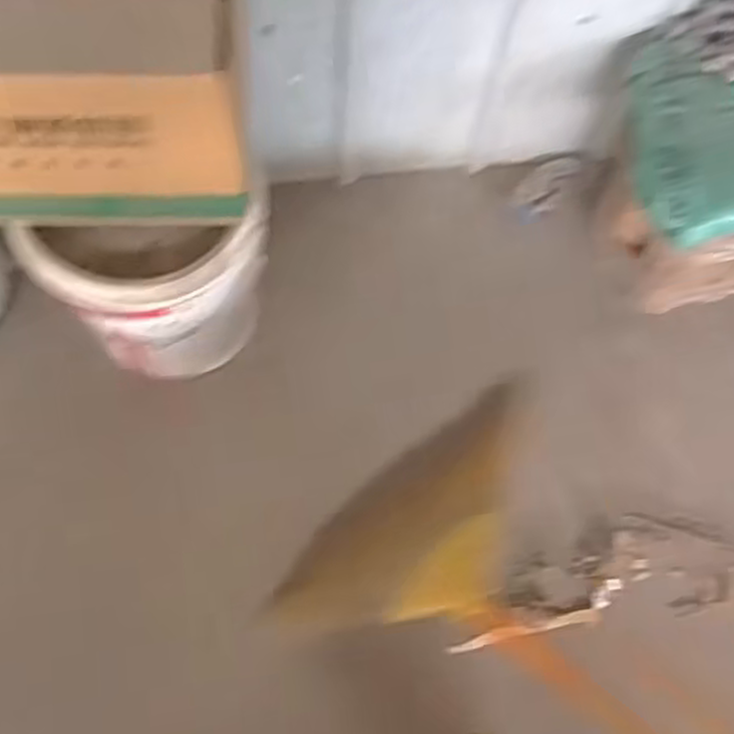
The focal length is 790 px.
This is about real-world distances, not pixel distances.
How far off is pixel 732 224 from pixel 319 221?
0.702 metres

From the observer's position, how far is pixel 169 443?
51.82 inches

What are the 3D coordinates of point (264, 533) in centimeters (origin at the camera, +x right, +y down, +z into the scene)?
(-17.5, 28.7, 133.0)

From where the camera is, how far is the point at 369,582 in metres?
1.320

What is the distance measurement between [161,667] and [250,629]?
15.4 centimetres

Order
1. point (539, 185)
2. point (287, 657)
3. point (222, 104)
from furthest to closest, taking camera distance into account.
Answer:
point (539, 185) → point (287, 657) → point (222, 104)

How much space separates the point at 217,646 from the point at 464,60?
99.0 cm

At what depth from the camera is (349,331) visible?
1.433 meters

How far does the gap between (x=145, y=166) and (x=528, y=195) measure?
769 millimetres

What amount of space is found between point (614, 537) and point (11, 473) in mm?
942

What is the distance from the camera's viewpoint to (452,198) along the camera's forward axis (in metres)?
1.506

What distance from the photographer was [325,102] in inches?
50.03

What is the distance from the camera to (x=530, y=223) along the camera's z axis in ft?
4.753

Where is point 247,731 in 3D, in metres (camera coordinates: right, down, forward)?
(-0.191, 0.585, 1.215)

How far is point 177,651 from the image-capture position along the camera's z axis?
48.26 inches

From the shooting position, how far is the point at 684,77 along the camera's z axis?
114.9 cm

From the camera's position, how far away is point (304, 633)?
1.286 m

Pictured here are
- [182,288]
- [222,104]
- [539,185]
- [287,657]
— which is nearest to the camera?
[222,104]

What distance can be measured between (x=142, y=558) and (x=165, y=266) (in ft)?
1.643

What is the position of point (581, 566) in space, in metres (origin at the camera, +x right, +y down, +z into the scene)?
(0.341, 0.322, 1.247)

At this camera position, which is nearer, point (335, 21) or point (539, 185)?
point (335, 21)

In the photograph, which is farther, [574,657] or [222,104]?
[574,657]

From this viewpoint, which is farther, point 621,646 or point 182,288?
point 621,646
